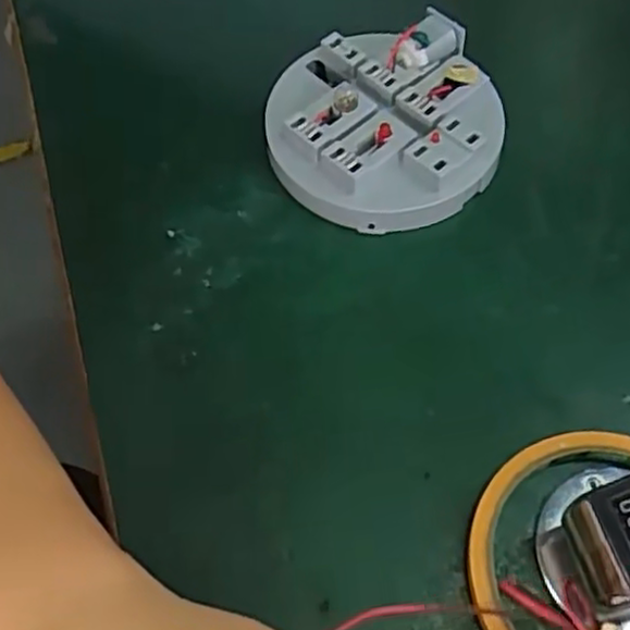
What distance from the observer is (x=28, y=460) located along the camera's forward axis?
0.255 metres

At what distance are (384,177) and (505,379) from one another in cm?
9.5

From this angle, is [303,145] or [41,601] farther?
[303,145]

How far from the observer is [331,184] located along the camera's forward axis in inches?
12.14

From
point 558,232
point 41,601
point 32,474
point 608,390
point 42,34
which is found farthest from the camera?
point 42,34

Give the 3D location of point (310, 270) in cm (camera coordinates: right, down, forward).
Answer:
(-0.2, -1.8, 30.4)

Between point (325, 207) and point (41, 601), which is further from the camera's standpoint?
point (325, 207)

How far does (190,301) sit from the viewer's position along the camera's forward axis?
302 mm

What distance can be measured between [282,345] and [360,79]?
130 mm

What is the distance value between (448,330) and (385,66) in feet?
0.417

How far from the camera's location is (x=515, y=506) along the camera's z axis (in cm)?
25.3

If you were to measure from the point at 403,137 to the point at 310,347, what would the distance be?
97 millimetres

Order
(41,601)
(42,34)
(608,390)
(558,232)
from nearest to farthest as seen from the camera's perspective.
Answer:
(41,601) < (608,390) < (558,232) < (42,34)

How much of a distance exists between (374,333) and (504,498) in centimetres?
7.5

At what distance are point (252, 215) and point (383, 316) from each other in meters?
0.075

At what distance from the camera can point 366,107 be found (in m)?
0.320

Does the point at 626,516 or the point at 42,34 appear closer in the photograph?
the point at 626,516

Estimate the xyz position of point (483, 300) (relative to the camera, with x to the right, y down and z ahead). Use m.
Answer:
(0.065, -0.006, 0.288)

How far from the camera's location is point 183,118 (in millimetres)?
462

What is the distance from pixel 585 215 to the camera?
30.7 centimetres

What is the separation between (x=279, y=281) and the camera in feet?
0.993

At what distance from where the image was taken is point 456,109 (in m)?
0.316

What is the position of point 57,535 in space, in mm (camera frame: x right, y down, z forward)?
(-77, 65, 228)
